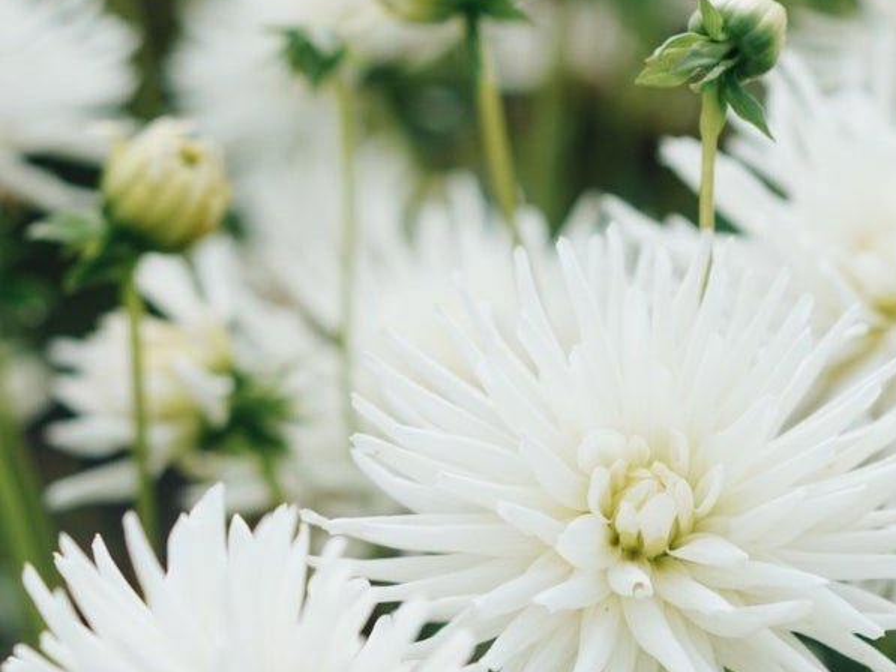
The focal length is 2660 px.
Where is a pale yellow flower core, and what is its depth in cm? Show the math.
Location: (640, 495)
Opposite edges: (602, 432), (673, 546)
Span in the image = sqrt((673 - 602)^2 + (546 - 432)^2) = 134 px
Physical span: about 2.5 cm
Distance from the camera = focal length * physical span / span in the image = 2660 * 2.5 / 134 = 49.6 cm
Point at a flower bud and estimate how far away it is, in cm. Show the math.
Location: (165, 186)
Opposite edges: (122, 137), (207, 233)
Span in the image = sqrt((207 - 122)^2 + (233 - 137)^2) = 128 px
Physical span: about 3.0 cm
Distance from the camera = focal length * physical span / span in the image = 2660 * 3.0 / 128 = 62.3 cm
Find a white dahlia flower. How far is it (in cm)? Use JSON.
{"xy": [658, 510], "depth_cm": 49.6}
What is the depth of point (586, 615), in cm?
49.7
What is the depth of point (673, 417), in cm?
50.9
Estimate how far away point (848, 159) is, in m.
0.626
